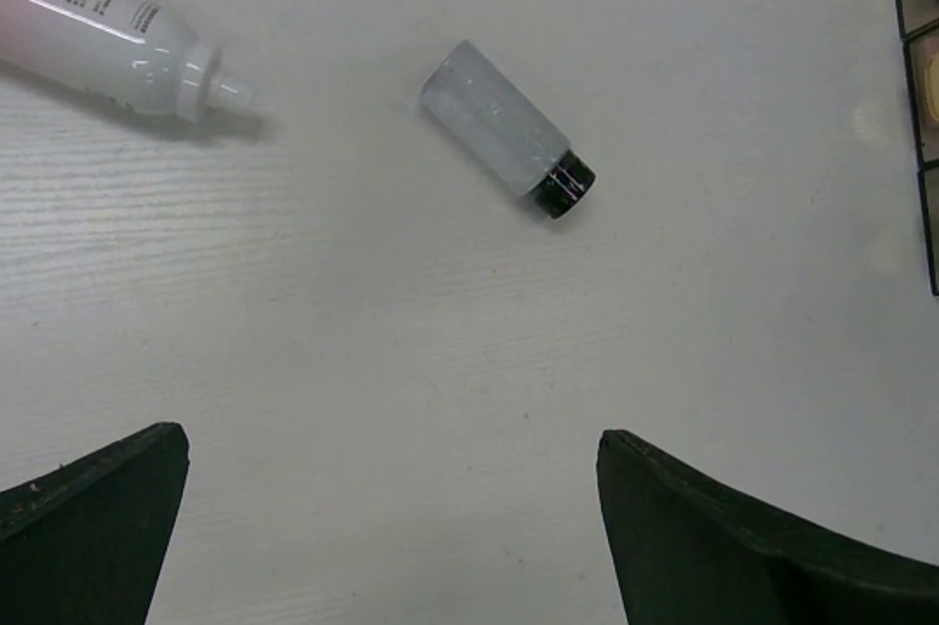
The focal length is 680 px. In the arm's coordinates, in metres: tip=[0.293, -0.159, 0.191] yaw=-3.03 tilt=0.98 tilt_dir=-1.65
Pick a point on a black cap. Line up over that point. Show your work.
Black cap: pixel (563, 187)
Spot straight below the gripper: (301, 423)
Gap right in the image ≈ 0.118 m
Gap up in the image ≈ 0.112 m
Image right, in the arm's axes = (cos(yaw), sin(yaw)) = (cos(-3.03), sin(-3.03)) = (-0.994, -0.111)
Image up, in the arm's axes = (-sin(yaw), cos(yaw)) = (0.111, -0.994)
Move = gap right × image right + gap up × image up = 0.118 × (-0.994, -0.111) + 0.112 × (0.111, -0.994) = (-0.105, -0.124) m
New position = tip + move = (0.293, -0.159) + (-0.105, -0.124) = (0.188, -0.283) m
Distance to move = √((-0.105)² + (-0.124)²) = 0.162 m
Already lined up (within 0.02 m)? 0.162 ≥ 0.02, so no
